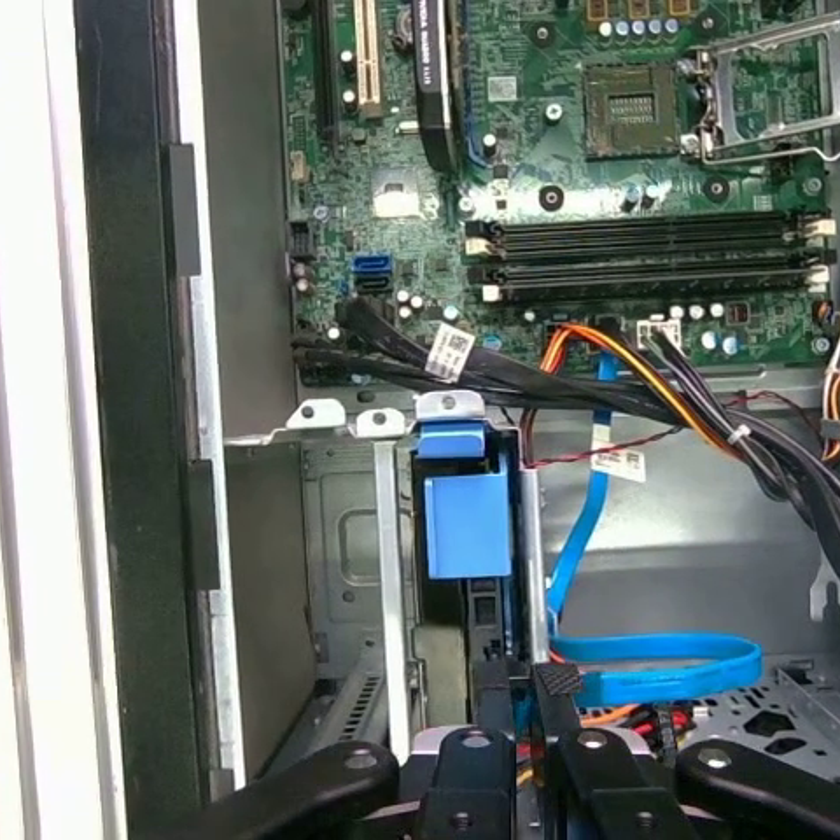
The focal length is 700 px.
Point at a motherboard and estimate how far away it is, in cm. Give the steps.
Location: (499, 174)
Edges: (289, 183), (826, 183)
Size in the image = 826 - 289 = 537 px
Actual size: about 24.5 cm
Depth = focal length * actual size / size in the image = 700 * 24.5 / 537 = 31.9 cm
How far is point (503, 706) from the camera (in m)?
0.14
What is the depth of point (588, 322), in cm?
31.0
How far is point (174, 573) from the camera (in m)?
0.16
